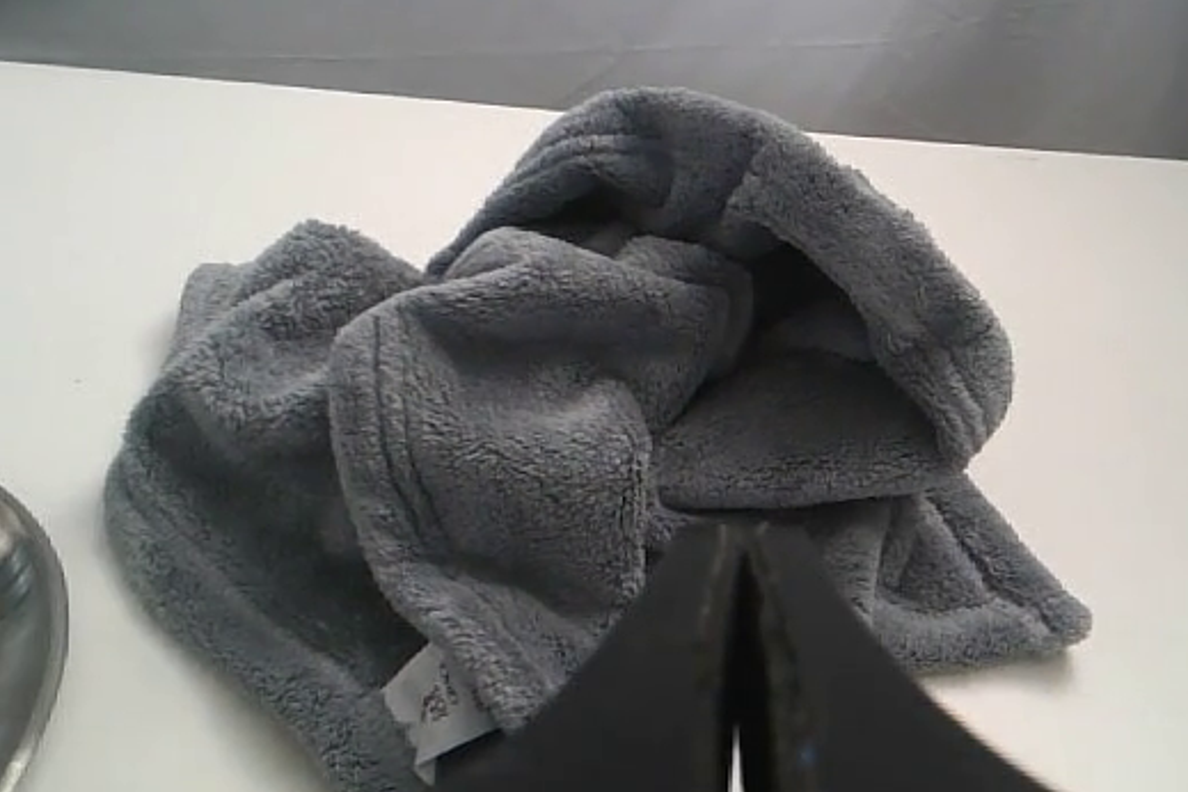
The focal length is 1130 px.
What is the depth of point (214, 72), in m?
1.15
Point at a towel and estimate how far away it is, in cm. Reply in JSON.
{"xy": [385, 458], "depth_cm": 30.9}
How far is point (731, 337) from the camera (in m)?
0.37
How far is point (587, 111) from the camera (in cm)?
38.3
